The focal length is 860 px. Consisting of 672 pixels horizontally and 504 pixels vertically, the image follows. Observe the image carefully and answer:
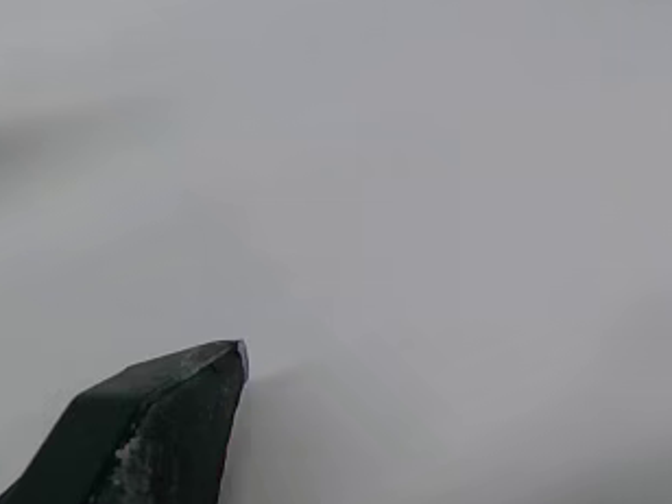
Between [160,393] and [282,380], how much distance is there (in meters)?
0.04

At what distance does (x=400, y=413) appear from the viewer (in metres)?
0.11

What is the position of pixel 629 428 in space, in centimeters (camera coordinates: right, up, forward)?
(3.9, -2.4, 11.0)

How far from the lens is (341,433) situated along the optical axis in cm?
10.9

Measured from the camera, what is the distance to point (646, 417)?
0.364ft

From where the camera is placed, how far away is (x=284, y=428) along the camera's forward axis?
4.31 inches

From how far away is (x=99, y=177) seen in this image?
0.14m

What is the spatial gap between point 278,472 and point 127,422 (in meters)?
0.03

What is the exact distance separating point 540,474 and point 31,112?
0.10 m

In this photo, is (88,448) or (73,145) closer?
(88,448)

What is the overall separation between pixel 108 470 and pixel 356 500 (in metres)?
0.04

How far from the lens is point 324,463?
0.348 feet

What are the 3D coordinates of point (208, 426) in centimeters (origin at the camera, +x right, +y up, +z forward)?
(-1.3, -1.8, 8.8)

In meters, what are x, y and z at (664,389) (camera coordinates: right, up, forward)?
(0.046, -0.019, 0.114)

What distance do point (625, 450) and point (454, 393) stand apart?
2.4 centimetres

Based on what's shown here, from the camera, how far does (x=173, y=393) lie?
8.1 cm

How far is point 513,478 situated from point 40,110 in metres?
0.10

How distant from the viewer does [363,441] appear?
0.356 ft

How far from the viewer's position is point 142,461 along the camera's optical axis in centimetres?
7.4
